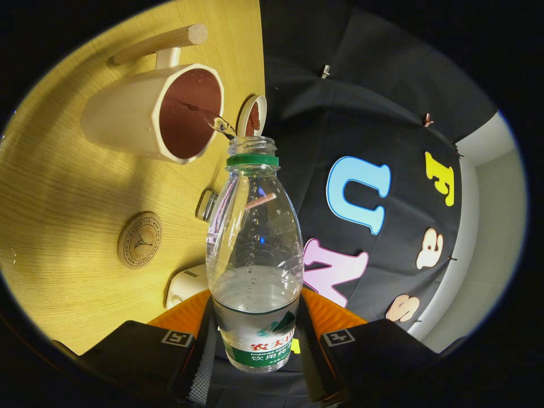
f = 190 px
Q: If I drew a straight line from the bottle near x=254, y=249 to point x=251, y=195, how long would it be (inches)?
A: 1.3 in
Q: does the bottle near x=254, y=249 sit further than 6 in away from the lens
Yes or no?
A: no
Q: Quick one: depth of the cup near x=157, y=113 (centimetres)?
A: 6.4 cm
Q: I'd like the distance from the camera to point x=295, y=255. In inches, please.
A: 4.0 in
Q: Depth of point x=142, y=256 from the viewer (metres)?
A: 0.219 m
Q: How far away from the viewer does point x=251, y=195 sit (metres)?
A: 0.097 m
